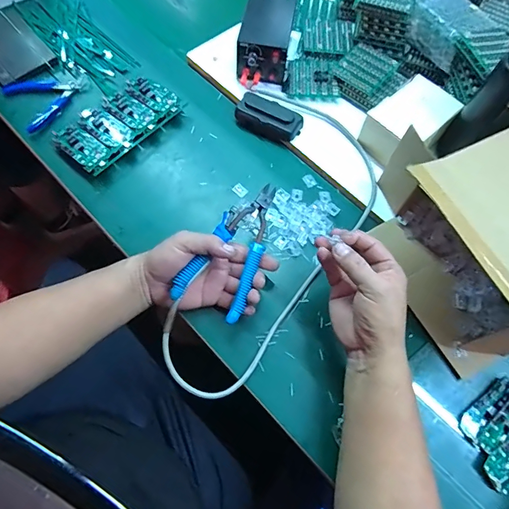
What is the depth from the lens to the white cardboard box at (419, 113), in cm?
56.8
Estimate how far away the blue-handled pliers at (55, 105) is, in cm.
61.5
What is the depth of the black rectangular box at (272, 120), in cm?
60.1
